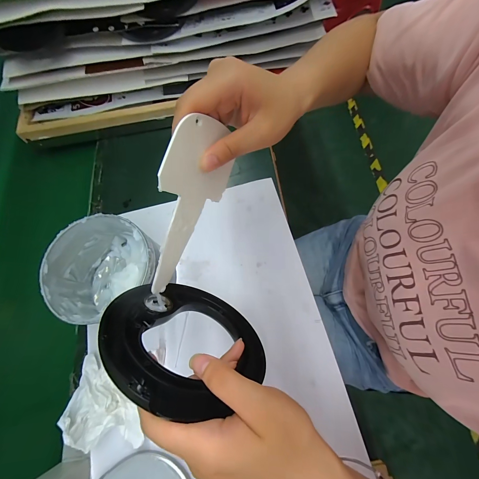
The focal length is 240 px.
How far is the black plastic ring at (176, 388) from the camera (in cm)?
20.4
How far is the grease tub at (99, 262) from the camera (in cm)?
32.9
